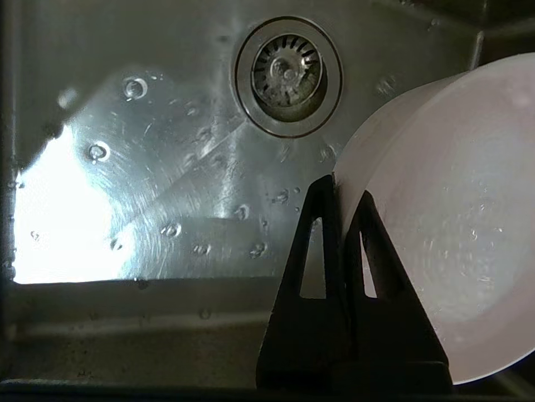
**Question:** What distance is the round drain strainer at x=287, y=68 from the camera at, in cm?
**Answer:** 37.1 cm

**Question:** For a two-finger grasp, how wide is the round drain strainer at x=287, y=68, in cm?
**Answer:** 11.5 cm

